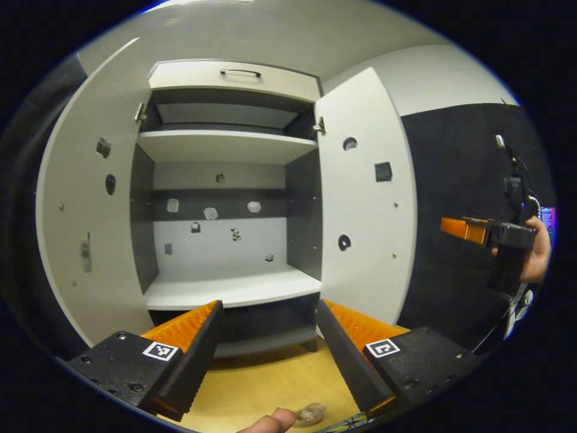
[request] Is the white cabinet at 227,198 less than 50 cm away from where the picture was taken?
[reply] no
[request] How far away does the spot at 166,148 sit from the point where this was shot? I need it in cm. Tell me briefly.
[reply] Looks like 40.4 cm.
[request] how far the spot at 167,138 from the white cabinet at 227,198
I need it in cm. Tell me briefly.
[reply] About 31.9 cm.
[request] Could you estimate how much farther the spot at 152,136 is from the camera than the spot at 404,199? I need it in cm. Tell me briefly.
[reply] Looks like 4.4 cm.
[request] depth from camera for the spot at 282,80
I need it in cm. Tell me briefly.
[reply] Looks like 43.8 cm.
